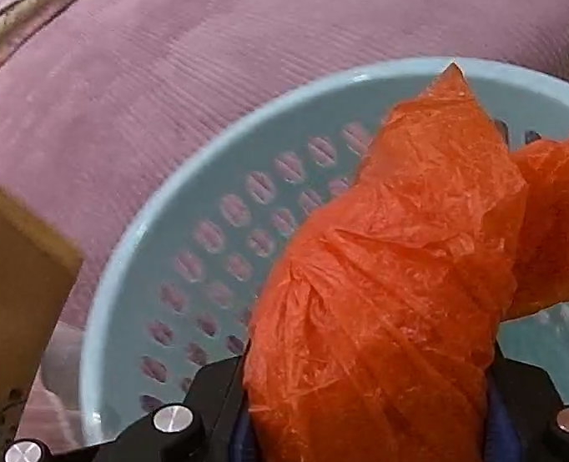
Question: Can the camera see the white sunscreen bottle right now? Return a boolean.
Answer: False

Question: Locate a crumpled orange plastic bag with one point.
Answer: (x=392, y=325)

